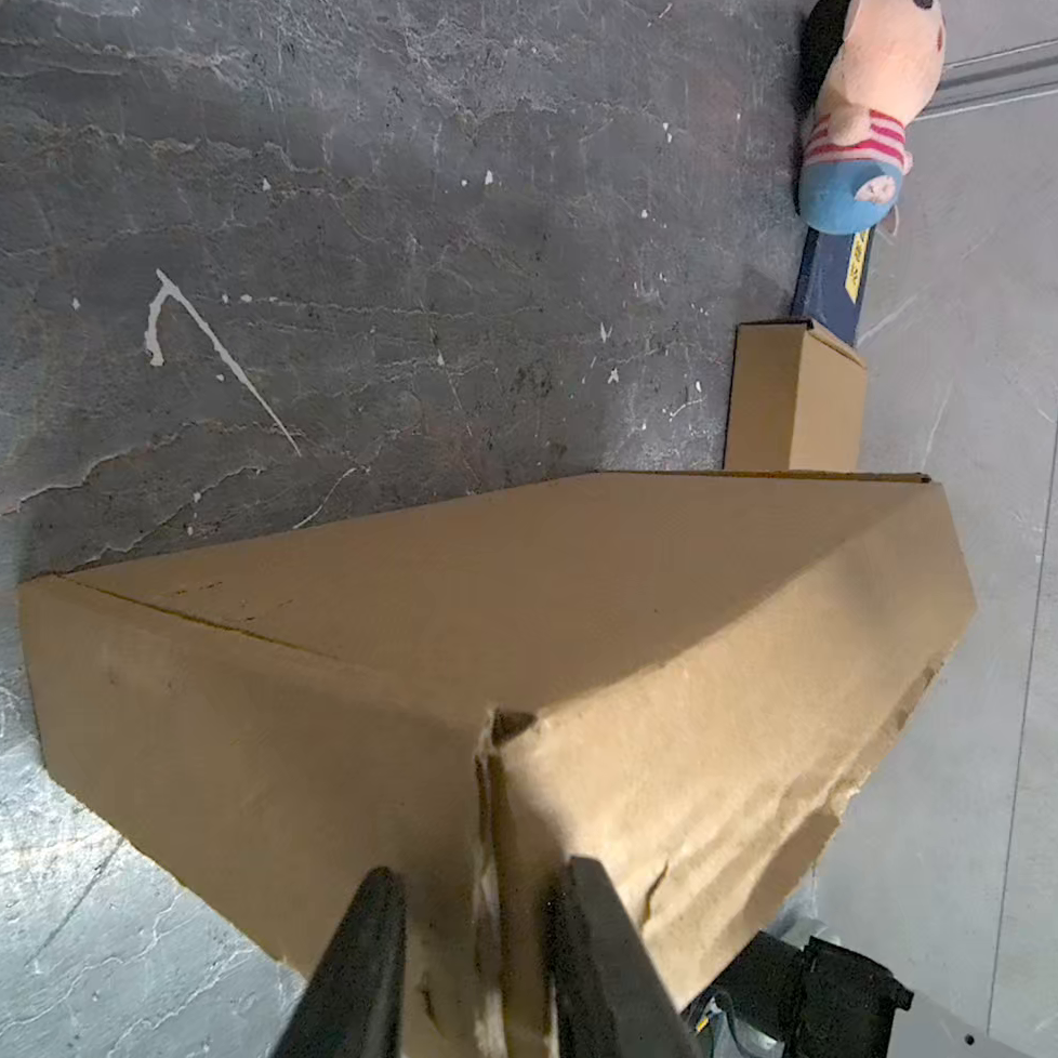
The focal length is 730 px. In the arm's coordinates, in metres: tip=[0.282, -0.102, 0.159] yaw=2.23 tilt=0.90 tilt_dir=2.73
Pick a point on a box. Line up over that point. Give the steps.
Box: pixel (566, 645)
Going straight down, the gripper lands at: (473, 916)
Offset right in the picture ≈ 0.029 m
Offset up in the picture ≈ 0.027 m
Picture right, in the arm's axes = (cos(yaw), sin(yaw)) = (cos(2.23), sin(2.23)) = (-0.612, 0.790)
Picture up, in the arm's axes = (-sin(yaw), cos(yaw)) = (-0.790, -0.612)
Move = offset right × picture right + offset up × picture up = 0.029 × (-0.612, 0.790) + 0.027 × (-0.790, -0.612) = (-0.039, 0.006) m
Target = tip + move = (0.282, -0.102) + (-0.039, 0.006) = (0.243, -0.096) m
Distance to move = √((-0.039)² + 0.006²) = 0.039 m
Lined up before the move (within 0.02 m)? 0.039 ≥ 0.02, so no
